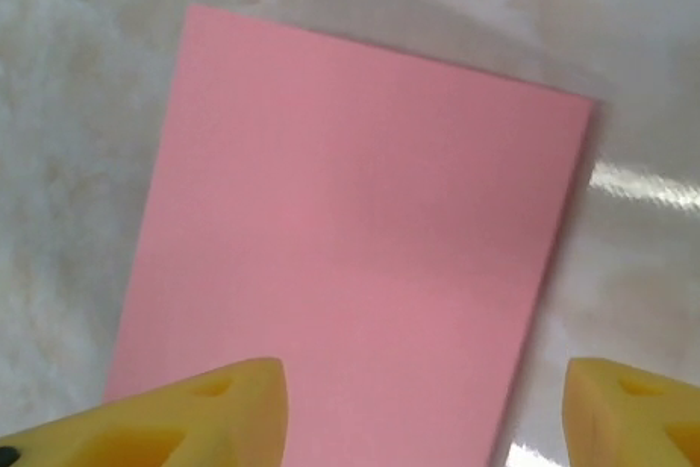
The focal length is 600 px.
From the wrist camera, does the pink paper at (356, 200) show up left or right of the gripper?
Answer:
Left.
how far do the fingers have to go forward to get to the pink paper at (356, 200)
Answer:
About 0.065 metres.
